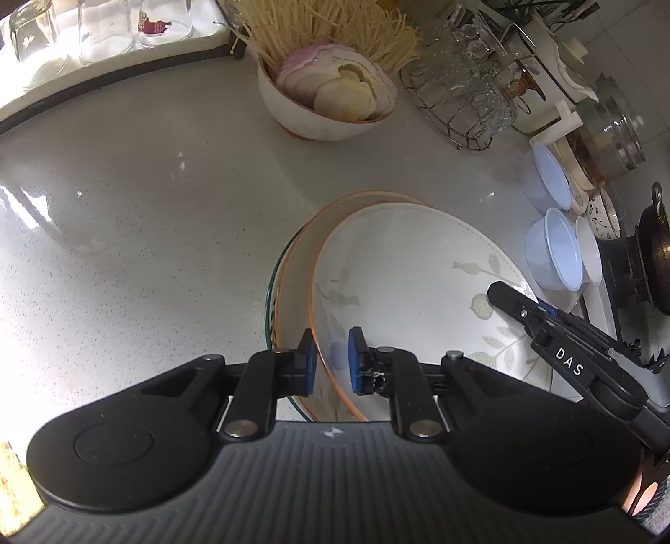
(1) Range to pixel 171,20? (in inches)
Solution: From where the picture was taken, pixel 171,20 is about 8.0 inches away.
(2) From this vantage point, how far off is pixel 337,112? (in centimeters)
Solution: Relative to the camera, pixel 337,112 sits at a depth of 20.0 centimeters.
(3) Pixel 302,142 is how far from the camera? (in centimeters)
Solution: Looking through the camera, pixel 302,142 is about 26.3 centimeters away.
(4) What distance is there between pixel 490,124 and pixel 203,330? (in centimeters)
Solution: The vector from pixel 490,124 to pixel 203,330 has a length of 36.4 centimeters.
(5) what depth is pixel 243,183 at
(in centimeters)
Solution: Along the camera's viewing axis, pixel 243,183 is 23.0 centimeters out.
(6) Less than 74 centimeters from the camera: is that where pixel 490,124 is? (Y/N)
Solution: Y
